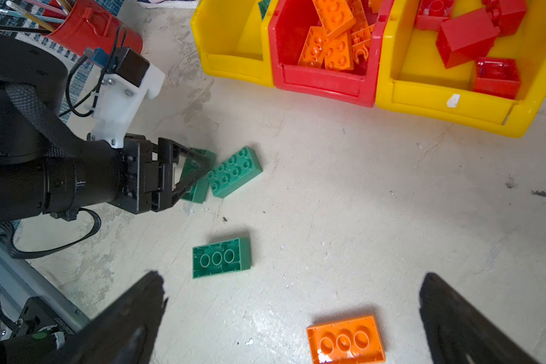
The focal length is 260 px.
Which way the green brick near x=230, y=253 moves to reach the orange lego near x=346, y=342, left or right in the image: right.
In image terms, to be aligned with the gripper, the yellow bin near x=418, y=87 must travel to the left.
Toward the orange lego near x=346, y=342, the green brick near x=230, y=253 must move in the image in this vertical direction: down.
